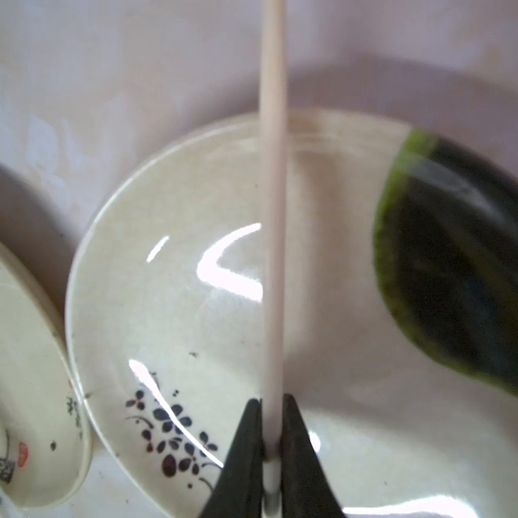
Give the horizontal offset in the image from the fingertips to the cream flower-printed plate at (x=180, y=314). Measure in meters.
left by 0.033
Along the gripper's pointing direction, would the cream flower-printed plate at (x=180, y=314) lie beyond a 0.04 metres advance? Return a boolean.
false
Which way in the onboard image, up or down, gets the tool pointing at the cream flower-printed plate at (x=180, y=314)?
up
